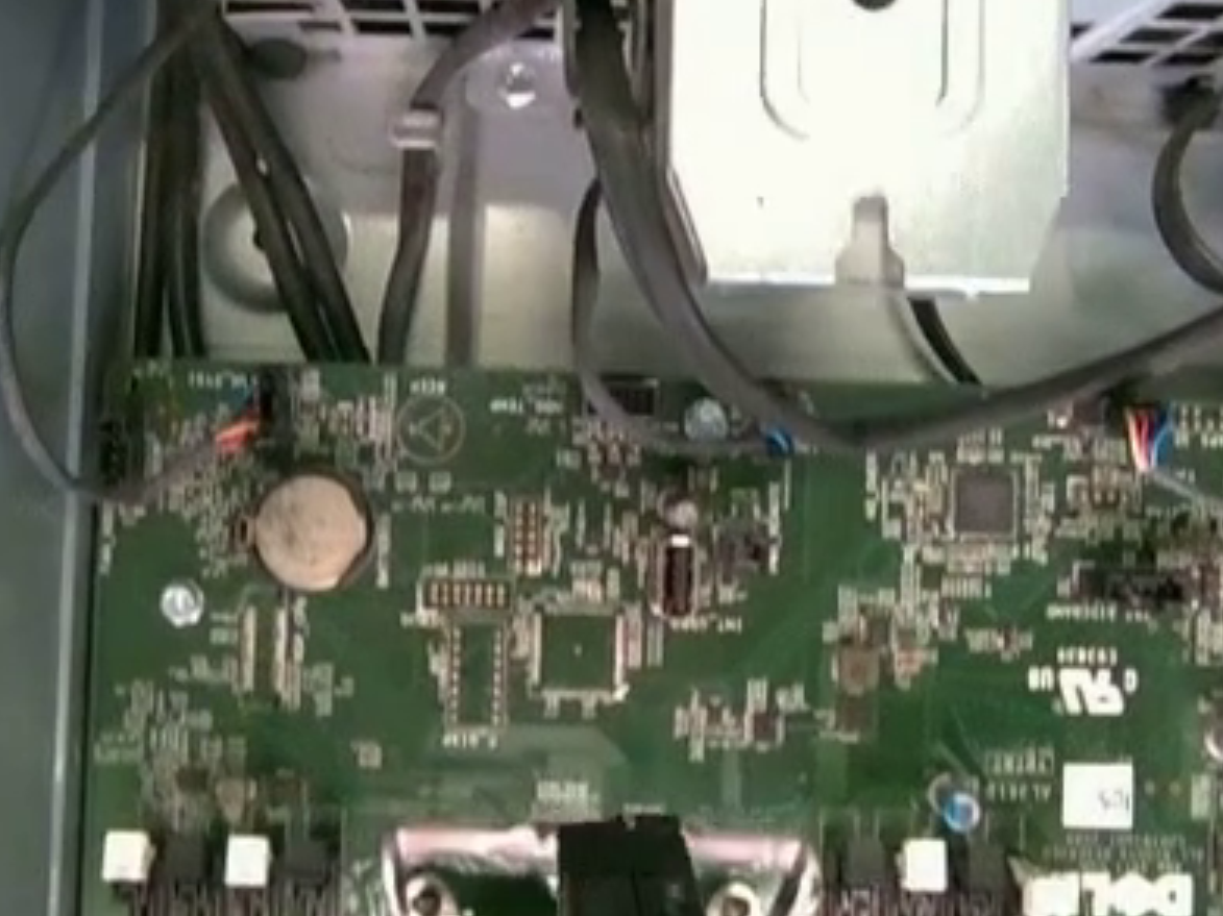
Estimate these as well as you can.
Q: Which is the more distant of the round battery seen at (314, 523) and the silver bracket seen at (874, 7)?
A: In this photo, of the round battery seen at (314, 523) and the silver bracket seen at (874, 7), the more distant one is the round battery.
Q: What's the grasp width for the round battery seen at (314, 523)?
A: The width of the round battery seen at (314, 523) is 0.021 meters.
